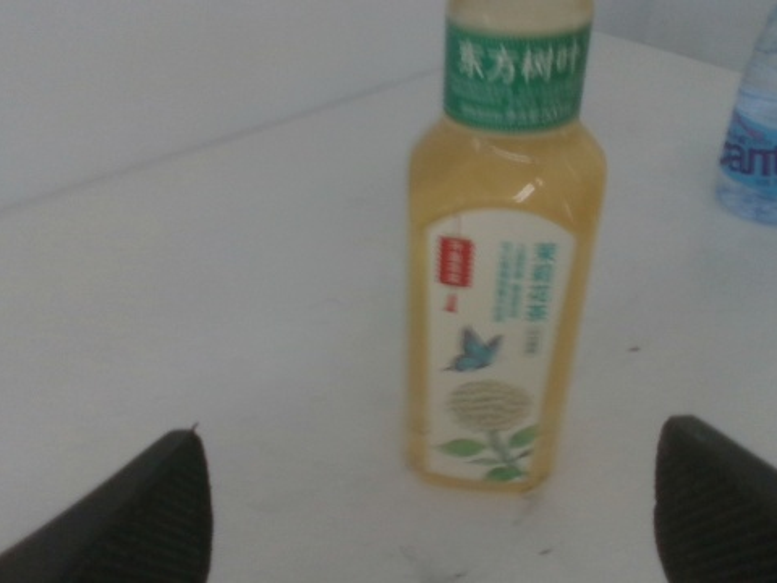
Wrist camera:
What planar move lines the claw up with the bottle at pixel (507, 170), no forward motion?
2.5 cm to the right, 2.7 cm up
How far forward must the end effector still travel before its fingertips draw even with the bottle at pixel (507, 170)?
Roughly 10.4 cm
